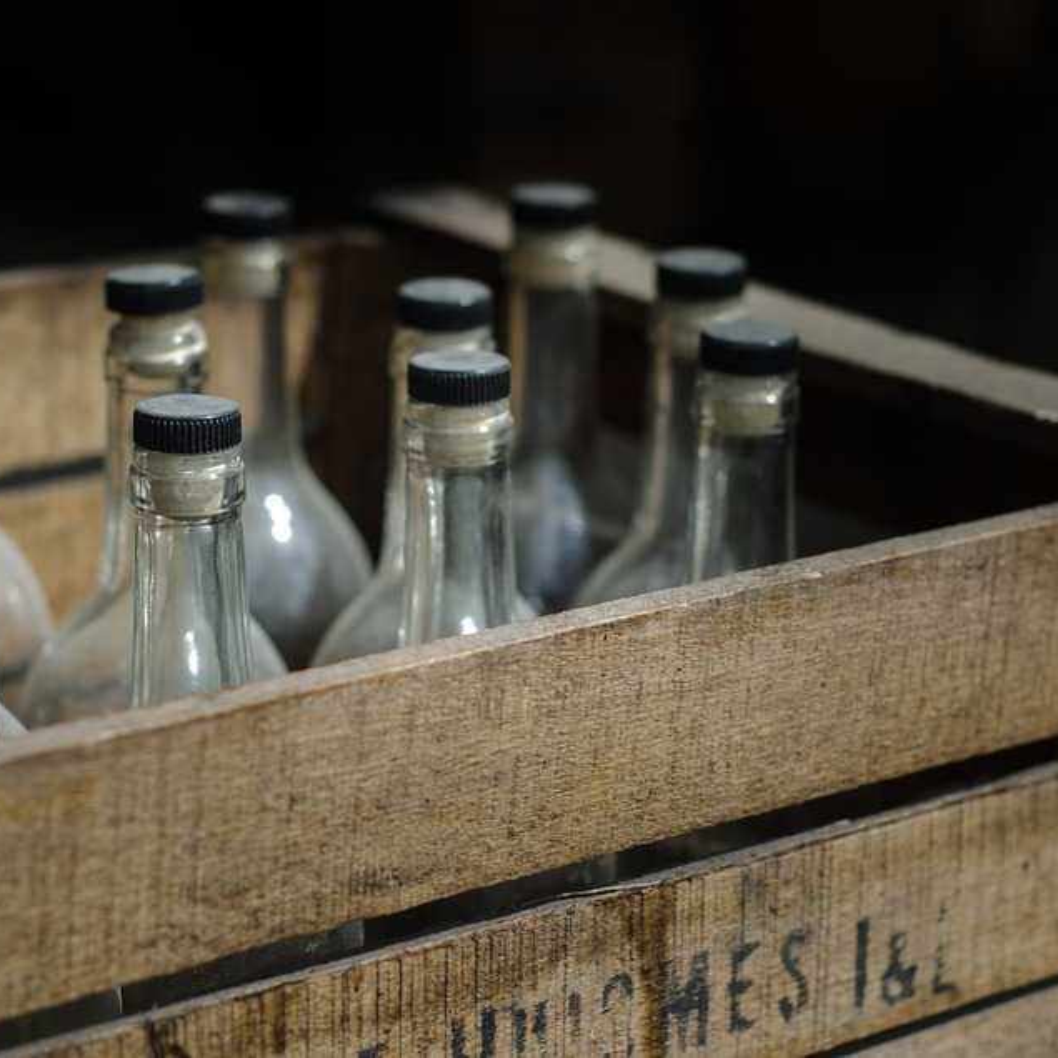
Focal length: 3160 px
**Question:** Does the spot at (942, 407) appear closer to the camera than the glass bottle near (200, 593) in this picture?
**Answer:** No

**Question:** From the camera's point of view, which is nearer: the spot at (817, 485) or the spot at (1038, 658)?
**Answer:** The spot at (1038, 658)

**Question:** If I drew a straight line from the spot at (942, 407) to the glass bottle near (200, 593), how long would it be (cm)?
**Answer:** ~29.7 centimeters

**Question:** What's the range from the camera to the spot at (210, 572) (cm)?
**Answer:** ~89.8 centimeters

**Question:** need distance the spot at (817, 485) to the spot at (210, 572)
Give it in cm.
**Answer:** ~33.2 centimeters

